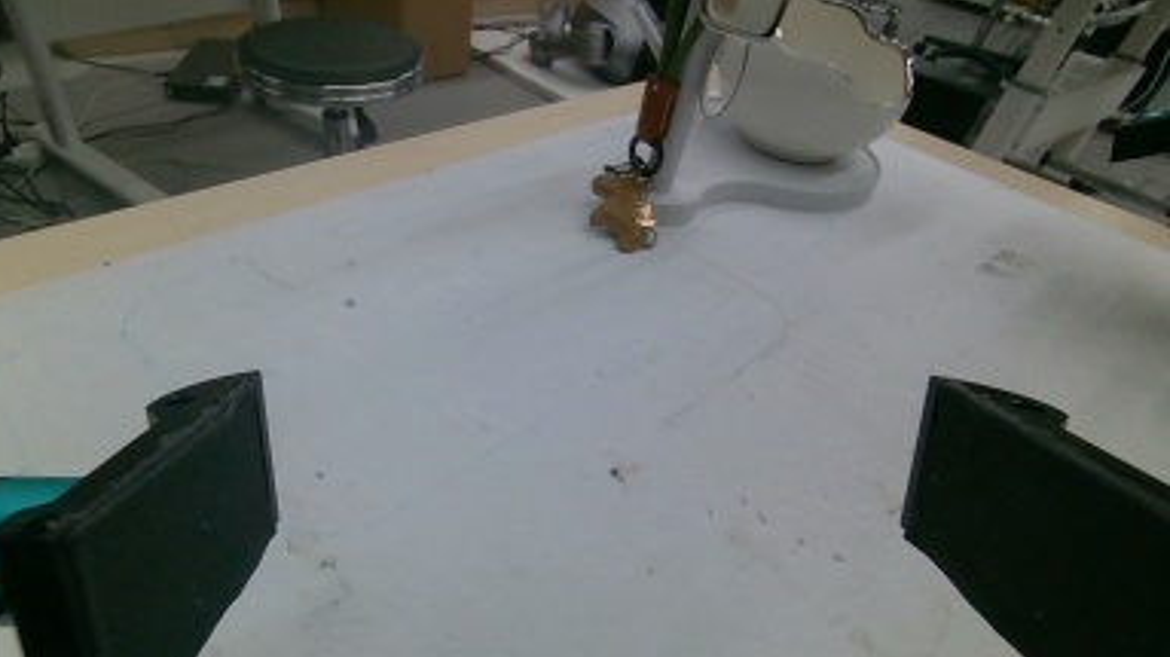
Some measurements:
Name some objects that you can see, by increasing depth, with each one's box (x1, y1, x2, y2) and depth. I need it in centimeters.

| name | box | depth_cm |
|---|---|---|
| brown animal figurine | [590, 171, 657, 254] | 40.4 |
| round black stool | [238, 18, 422, 156] | 105.7 |

